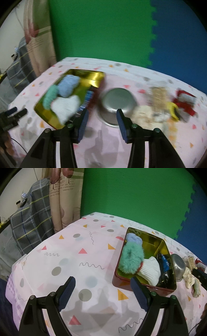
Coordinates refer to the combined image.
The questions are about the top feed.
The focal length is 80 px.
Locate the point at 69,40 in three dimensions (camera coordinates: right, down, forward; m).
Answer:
(-0.252, -0.380, 0.497)

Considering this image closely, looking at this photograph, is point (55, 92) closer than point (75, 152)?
No

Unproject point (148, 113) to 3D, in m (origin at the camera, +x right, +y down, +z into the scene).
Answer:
(0.118, 0.063, 0.173)

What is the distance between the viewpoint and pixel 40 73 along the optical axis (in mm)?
508

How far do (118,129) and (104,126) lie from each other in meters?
0.037

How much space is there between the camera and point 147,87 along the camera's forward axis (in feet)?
0.909

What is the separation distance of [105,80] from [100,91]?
0.084 m

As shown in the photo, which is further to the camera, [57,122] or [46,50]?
[46,50]

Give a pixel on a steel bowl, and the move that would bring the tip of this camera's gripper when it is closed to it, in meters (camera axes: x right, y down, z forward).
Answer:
(118, 102), offset (0.039, -0.004, 0.067)

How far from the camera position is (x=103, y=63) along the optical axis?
0.430m

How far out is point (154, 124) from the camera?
15.3 centimetres

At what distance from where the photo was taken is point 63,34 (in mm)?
485

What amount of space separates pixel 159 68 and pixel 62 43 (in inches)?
29.74

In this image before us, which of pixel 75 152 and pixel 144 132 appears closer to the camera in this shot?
pixel 144 132

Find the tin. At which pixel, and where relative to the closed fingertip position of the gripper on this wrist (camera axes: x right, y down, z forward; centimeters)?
(95, 77), offset (-2.6, -8.2, 18.7)

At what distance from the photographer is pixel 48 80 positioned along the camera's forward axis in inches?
14.73

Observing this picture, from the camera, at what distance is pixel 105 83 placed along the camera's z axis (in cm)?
31.5

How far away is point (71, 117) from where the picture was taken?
190mm

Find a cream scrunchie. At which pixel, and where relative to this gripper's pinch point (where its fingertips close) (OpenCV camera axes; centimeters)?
(142, 113), offset (10.2, 2.6, 5.0)
